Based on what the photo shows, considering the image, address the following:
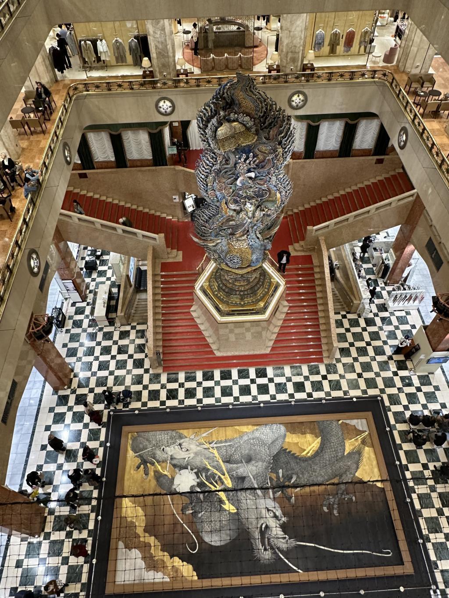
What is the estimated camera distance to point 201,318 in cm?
1527

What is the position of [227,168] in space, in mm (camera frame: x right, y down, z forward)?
(80, -3170, 10438)

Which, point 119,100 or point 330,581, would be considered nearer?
point 330,581

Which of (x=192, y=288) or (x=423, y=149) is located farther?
(x=192, y=288)

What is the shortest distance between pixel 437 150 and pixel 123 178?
1126cm

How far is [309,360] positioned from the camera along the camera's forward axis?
48.6 feet

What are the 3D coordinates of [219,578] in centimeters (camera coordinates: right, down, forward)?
(-14, 693, 1072)

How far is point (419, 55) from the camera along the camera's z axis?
14102 mm

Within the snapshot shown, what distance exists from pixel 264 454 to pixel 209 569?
10.6 ft

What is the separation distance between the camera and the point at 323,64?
15180mm

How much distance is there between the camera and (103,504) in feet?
39.0

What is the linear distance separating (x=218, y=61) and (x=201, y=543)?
15.1 meters

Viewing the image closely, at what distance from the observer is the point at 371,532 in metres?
11.3

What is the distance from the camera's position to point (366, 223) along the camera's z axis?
634 inches

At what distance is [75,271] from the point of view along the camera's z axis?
16.6m

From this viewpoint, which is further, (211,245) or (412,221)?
(412,221)

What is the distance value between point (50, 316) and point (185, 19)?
1249 centimetres

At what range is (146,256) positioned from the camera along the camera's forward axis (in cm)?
1650

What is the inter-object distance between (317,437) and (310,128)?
11061 mm

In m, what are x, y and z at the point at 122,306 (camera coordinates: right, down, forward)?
(-3.84, 0.28, 16.19)

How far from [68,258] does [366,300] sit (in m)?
11.4
